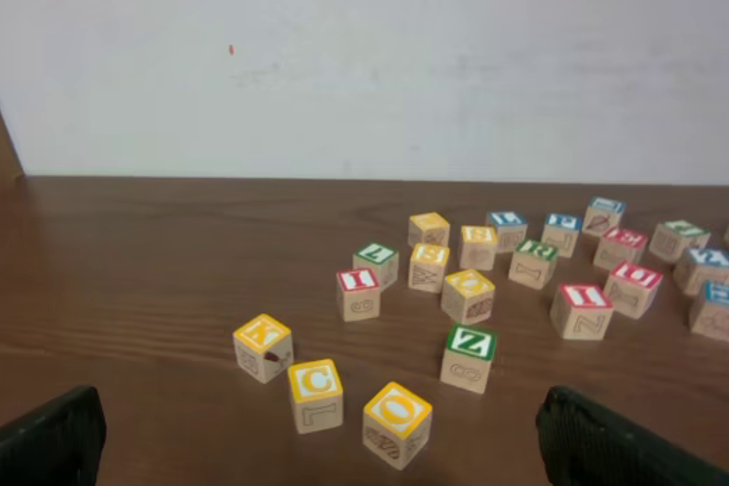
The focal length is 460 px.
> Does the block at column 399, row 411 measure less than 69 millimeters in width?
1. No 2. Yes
2.
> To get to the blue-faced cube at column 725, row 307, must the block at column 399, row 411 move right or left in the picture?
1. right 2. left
1.
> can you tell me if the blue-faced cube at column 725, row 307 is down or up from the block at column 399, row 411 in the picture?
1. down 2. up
2.
